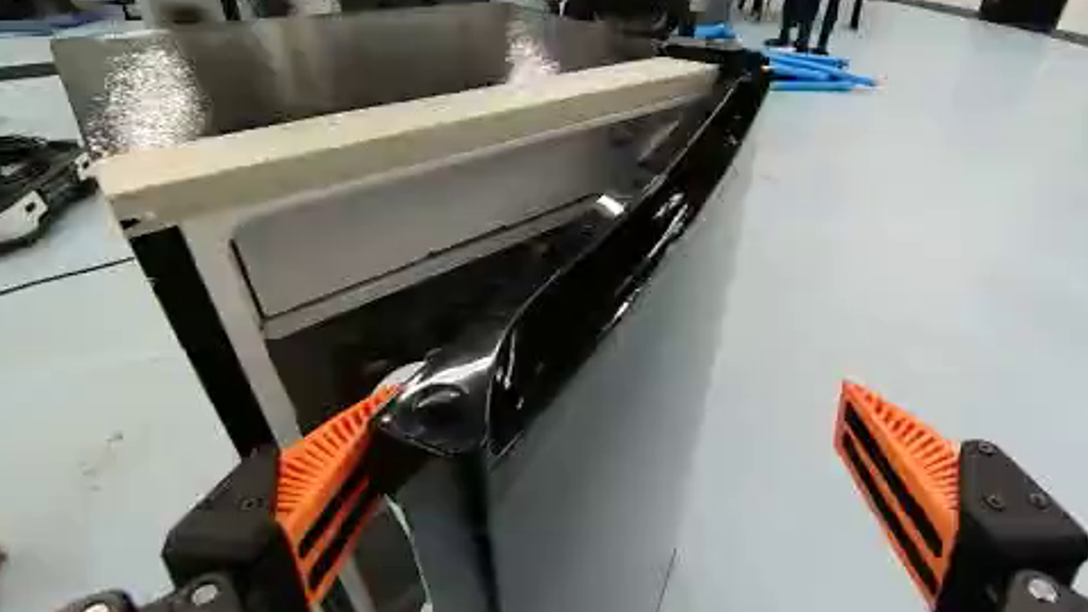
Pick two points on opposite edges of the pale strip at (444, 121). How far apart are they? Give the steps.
Real span ≈ 38.4 cm
Endpoints: (108, 199), (687, 66)
Apparent span = √((687 − 108)² + (199 − 66)²) = 594 px
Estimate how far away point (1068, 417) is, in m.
1.241
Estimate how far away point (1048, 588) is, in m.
0.104
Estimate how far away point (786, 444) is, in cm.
109.7
